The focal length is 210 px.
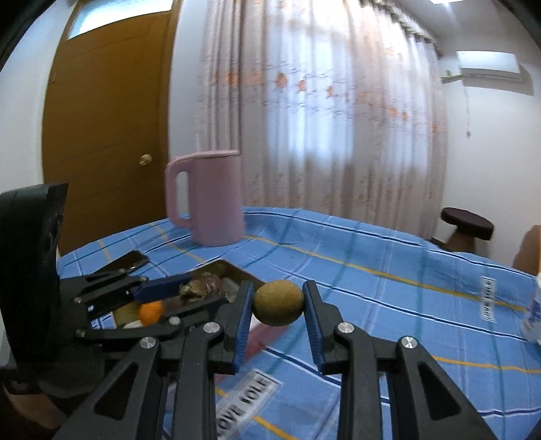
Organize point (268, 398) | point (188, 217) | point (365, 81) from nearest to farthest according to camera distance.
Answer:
point (268, 398), point (188, 217), point (365, 81)

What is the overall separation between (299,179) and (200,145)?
0.609m

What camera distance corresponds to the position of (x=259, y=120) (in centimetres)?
103.2

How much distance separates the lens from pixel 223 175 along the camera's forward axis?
452 mm

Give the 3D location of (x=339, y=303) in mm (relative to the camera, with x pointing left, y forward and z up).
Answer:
(-104, 291, -125)

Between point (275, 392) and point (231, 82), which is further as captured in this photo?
point (231, 82)

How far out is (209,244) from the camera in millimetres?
486

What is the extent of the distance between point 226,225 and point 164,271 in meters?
0.178

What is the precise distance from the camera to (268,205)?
121.9cm

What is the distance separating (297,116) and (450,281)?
1.118 m

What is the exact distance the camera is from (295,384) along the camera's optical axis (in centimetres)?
16.9

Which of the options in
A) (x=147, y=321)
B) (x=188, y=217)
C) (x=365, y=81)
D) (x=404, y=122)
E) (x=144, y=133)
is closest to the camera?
(x=147, y=321)

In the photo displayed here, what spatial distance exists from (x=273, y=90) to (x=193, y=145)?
53.0cm

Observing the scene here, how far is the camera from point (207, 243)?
1.593ft

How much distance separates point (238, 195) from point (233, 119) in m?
0.683

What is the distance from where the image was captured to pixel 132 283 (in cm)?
13.9

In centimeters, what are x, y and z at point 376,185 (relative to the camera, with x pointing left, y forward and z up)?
(-77.2, 142.6, 26.0)

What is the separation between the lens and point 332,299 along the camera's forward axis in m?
0.302

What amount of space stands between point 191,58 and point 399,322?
4.262 feet

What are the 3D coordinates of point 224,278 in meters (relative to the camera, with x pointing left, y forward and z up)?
(0.078, 0.344, -0.098)

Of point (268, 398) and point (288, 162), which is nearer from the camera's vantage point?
point (268, 398)

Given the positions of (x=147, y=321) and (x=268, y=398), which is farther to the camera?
(x=147, y=321)

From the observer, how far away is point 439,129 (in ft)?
5.177
